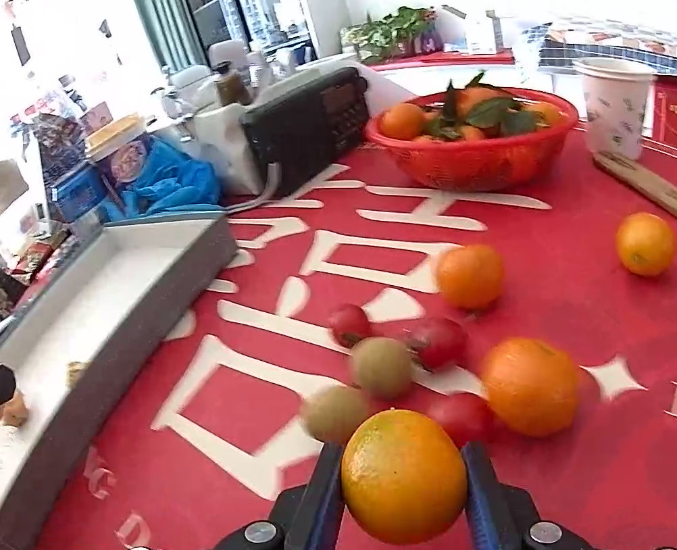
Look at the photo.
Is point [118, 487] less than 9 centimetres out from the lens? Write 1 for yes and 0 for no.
0
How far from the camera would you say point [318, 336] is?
about 22.2 centimetres
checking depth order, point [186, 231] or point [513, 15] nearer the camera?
point [186, 231]
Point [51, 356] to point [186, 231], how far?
about 17.0 centimetres
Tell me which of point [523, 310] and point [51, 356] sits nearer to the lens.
point [523, 310]
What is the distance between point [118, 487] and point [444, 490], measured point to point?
about 18.2 centimetres
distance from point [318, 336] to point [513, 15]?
about 185.8 centimetres
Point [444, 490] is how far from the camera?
about 8.8 centimetres
